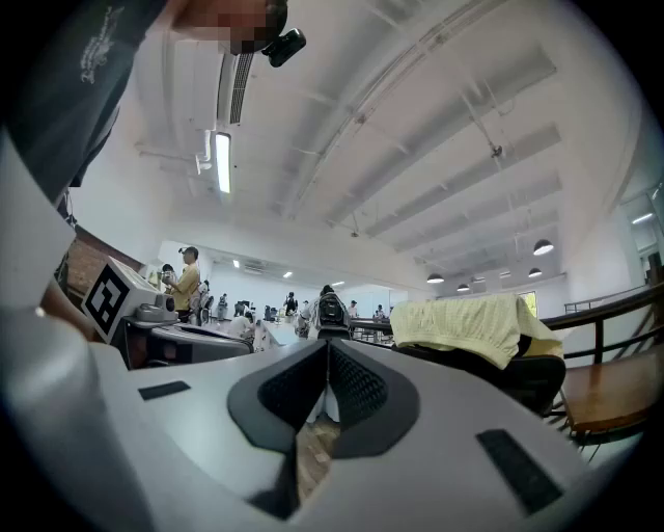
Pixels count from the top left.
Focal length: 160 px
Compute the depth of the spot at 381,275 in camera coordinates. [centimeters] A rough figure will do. Estimated at 476 cm.
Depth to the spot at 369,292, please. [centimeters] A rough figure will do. The camera is 510 cm from the spot at 369,292.
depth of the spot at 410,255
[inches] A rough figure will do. Depth: 201 in.
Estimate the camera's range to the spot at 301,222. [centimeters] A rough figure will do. Depth: 414 cm.
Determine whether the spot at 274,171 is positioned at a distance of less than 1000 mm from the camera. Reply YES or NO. NO.
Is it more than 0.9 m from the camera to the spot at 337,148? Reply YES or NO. YES.
